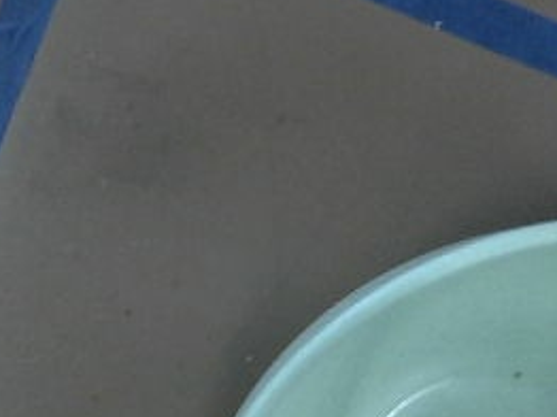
The spot at pixel (73,284) is at a depth of 200 mm.
In this image, the depth of the spot at pixel (434,139) is roughly 207 mm.
The camera sees the spot at pixel (390,386) at a depth of 203 mm.
The estimated depth of the spot at pixel (41,324) from the camera is 200 mm.
From where the picture was taken, the spot at pixel (526,401) is about 208 mm away.
From the viewpoint of this photo, the spot at pixel (60,218) is 198 mm away.
Measured from the camera, the spot at pixel (9,37) is 193 mm away.
